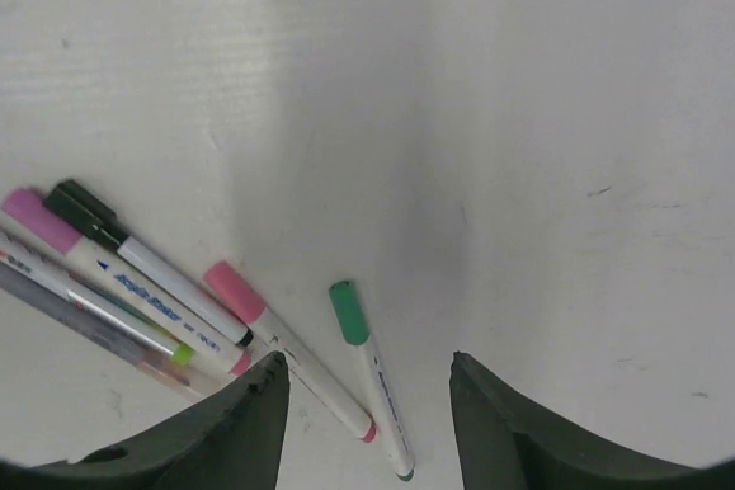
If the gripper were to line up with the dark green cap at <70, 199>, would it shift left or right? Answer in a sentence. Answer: Relative to the end effector, the dark green cap at <70, 199> falls on the left.
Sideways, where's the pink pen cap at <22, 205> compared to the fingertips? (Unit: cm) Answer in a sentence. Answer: To be in line with the pink pen cap at <22, 205>, the fingertips should slide 14.4 cm left.
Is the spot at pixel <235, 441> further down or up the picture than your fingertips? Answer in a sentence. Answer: The spot at pixel <235, 441> is further down in the picture.
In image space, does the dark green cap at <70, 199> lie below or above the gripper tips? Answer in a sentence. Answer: In the picture, the dark green cap at <70, 199> is above the gripper tips.
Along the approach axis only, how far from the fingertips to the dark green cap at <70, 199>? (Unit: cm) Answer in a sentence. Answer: Only counting the approach direction, the dark green cap at <70, 199> is forward of the fingertip plane by 8.0 cm.
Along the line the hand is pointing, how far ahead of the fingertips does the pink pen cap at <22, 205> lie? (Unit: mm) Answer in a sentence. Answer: Only counting the approach direction, the pink pen cap at <22, 205> is forward of the fingertip plane by 77 mm.
